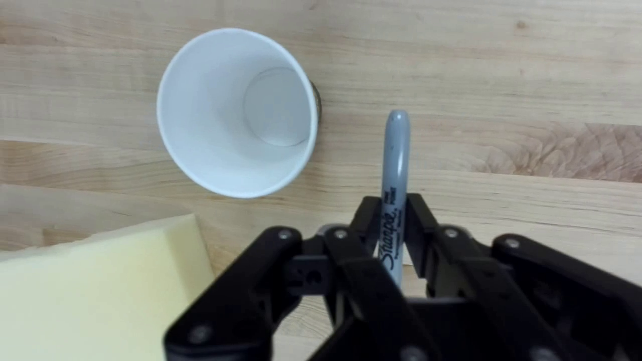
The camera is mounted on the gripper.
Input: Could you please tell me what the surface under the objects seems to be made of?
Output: The surface seems to be made of light-coloured wood.
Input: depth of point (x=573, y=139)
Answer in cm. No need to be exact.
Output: 27 cm.
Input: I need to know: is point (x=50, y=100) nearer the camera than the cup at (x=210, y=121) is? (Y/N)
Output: N.
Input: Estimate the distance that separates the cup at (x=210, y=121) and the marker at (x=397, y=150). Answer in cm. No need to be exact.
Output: 14 cm.
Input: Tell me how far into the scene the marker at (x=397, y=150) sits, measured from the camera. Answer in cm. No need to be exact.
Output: 16 cm.
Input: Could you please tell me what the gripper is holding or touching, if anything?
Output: A grey Sharpie marker
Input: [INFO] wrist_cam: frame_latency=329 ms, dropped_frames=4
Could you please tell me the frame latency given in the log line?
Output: 329 ms
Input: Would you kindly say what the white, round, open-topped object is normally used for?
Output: Holding drinks
